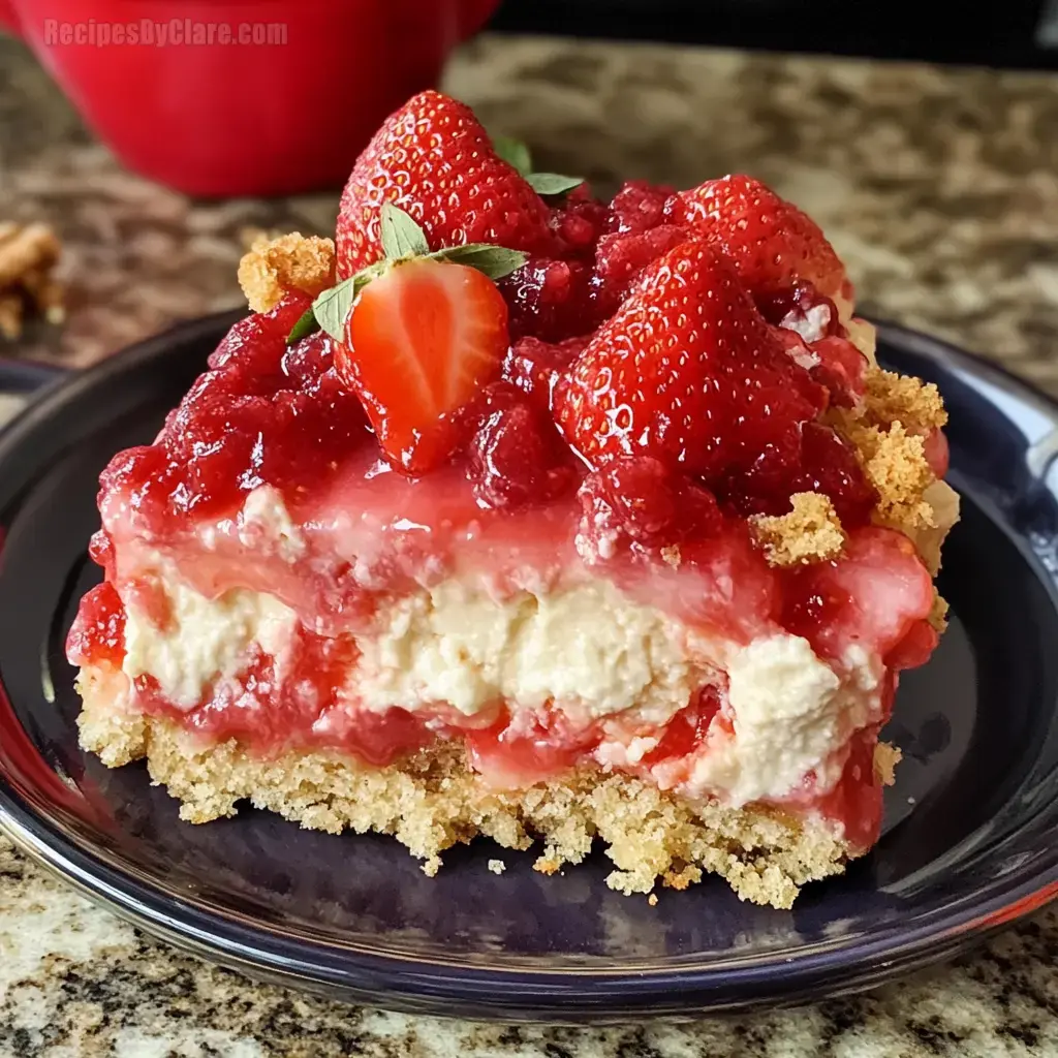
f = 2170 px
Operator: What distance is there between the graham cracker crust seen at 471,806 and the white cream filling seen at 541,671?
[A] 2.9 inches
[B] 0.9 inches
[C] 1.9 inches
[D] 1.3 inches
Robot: B
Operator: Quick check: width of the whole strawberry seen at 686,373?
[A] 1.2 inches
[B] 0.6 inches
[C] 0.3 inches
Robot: A
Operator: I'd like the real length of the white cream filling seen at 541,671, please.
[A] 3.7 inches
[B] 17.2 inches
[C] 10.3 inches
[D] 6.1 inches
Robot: A
